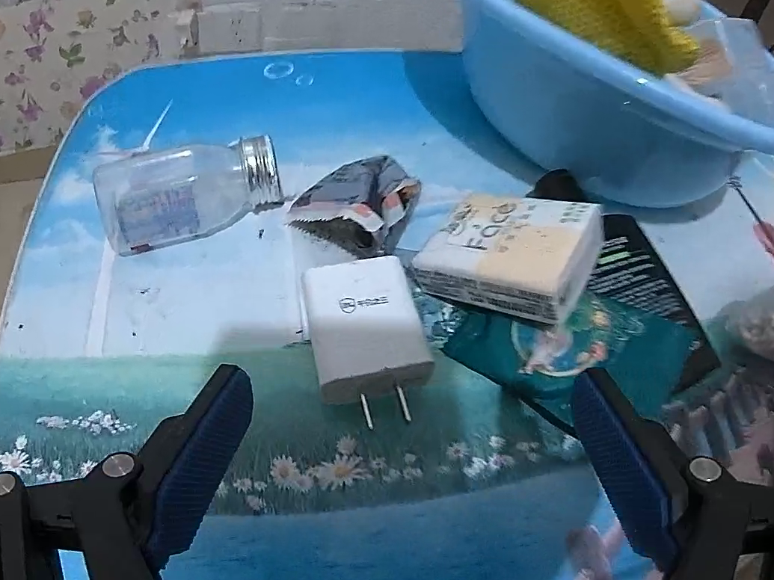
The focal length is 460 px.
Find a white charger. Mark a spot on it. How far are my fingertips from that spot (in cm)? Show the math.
Where the fingertips would meet: pixel (408, 365), depth ≈ 13.1 cm
White charger: pixel (370, 347), depth ≈ 14.5 cm
Ahead = object depth − fingertip depth = 14.5 − 13.1 = 1.4 cm
Right of the fingertips ≈ -1.2 cm
Down from the fingertips ≈ -0.2 cm
Total distance = √(ahead² + right² + down²) = √(1.4² + (-1.2)² + (-0.2)²) = 1.9 cm
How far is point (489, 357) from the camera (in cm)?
16.5
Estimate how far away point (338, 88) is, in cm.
27.0
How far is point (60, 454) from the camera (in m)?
0.123
